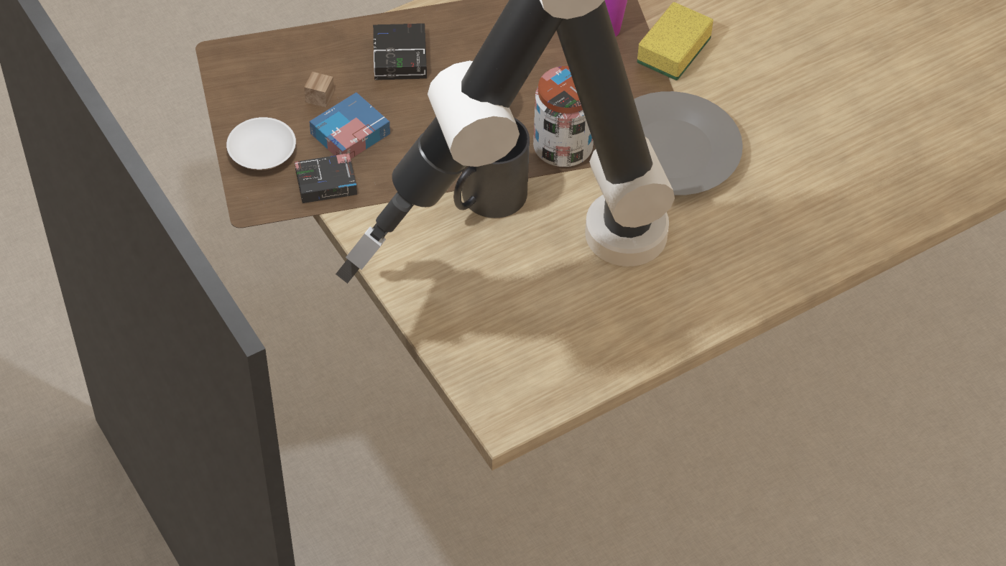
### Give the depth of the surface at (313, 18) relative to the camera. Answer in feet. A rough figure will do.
Roughly 12 feet from the viewpoint.

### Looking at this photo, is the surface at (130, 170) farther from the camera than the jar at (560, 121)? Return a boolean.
False

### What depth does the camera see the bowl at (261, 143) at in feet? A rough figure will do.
9 feet or so.

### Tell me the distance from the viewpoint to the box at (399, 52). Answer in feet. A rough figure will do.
It's roughly 9 feet from the lens.

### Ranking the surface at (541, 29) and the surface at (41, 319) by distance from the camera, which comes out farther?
That's the surface at (41, 319).

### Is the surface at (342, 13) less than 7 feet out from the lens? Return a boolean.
False

